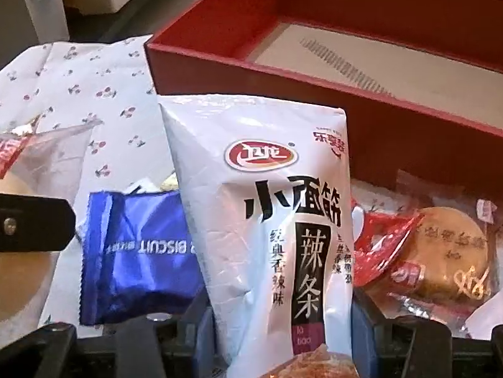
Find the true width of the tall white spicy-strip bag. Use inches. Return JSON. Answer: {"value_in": 1.8}
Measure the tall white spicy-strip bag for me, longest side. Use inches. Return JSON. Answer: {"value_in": 3.1}
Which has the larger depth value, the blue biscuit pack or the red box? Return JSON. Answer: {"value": "red box"}
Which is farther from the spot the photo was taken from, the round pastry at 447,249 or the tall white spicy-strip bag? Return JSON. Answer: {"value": "round pastry"}
